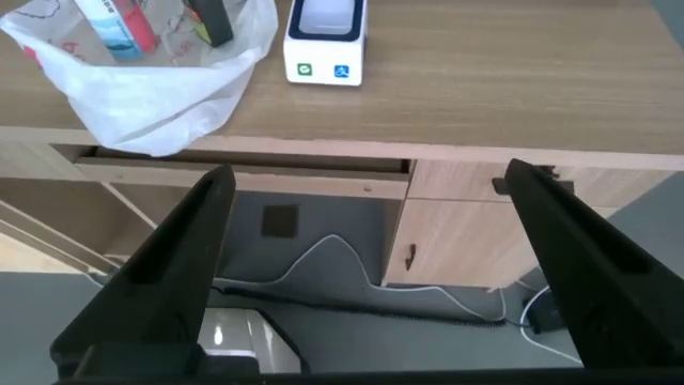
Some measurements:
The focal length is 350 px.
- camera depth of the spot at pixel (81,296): 41.7 inches.
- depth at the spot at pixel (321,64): 16.6 inches.
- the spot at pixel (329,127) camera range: 16.3 inches.
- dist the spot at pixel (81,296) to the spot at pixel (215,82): 40.4 inches.
